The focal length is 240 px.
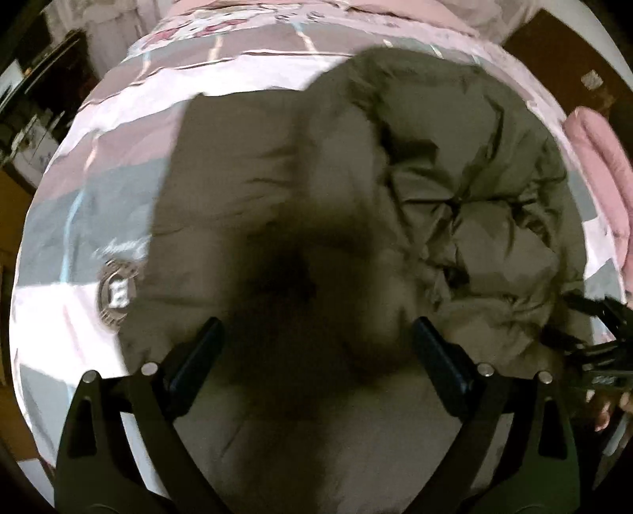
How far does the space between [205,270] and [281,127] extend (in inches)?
6.31

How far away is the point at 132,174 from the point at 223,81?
210mm

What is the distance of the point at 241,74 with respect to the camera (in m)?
0.314

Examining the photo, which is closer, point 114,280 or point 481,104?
point 481,104

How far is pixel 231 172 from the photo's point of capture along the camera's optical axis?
20.9cm

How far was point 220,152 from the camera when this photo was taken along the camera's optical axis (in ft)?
0.702

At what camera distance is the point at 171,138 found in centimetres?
25.8

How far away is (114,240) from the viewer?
210 mm

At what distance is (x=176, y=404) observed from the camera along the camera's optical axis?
0.066 meters

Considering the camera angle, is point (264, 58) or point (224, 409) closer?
point (224, 409)

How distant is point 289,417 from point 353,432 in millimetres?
51

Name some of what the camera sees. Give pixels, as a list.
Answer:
- bulky olive-grey padded jacket [396, 190]
- pink padded garment [601, 158]

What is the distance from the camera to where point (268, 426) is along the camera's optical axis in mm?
141

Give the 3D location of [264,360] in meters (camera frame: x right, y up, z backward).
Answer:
(-0.038, -0.079, -0.163)

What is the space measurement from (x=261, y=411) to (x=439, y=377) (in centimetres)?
12.7

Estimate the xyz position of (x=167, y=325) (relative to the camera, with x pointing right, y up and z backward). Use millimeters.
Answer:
(-118, -58, -160)

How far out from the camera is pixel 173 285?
6.79 inches

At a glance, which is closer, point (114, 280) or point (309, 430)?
point (309, 430)
